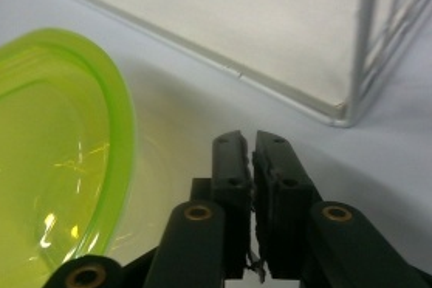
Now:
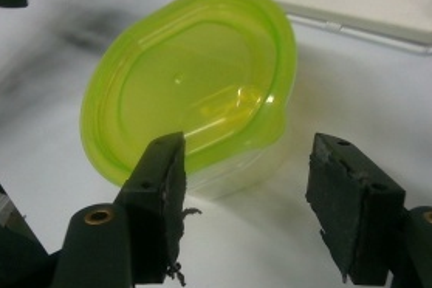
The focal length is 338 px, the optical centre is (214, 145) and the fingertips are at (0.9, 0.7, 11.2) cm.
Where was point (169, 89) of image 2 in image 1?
out of view
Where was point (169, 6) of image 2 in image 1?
out of view
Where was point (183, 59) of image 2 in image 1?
[3, 138]
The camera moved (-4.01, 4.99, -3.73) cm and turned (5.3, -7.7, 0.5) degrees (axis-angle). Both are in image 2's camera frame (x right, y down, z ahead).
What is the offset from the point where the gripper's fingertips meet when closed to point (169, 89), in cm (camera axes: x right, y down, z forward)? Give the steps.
In image 1: out of view, so can't triangulate
Estimated depth: about 15.2 cm
Right of the camera = (x - centre x) * depth / focal length = (169 - 214) * 15.2 / 338 = -2.0 cm
Down from the camera = (y - centre y) * depth / focal length = (89 - 145) * 15.2 / 338 = -2.5 cm
From the fingertips = (right, down, depth) - fingertips = (-2.0, -2.5, 15.2) - (0.9, 0.7, 11.2) = (-2.9, -3.2, 4.0) cm
Between the fingers? no
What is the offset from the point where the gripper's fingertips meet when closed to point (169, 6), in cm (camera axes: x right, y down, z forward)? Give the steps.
In image 1: out of view, so can't triangulate
Estimated depth: about 17.3 cm
Right of the camera = (x - centre x) * depth / focal length = (169 - 214) * 17.3 / 338 = -2.3 cm
Down from the camera = (y - centre y) * depth / focal length = (6 - 145) * 17.3 / 338 = -7.1 cm
From the fingertips = (right, down, depth) - fingertips = (-2.3, -7.1, 17.3) - (0.9, 0.7, 11.2) = (-3.2, -7.8, 6.1) cm
Between the fingers? no
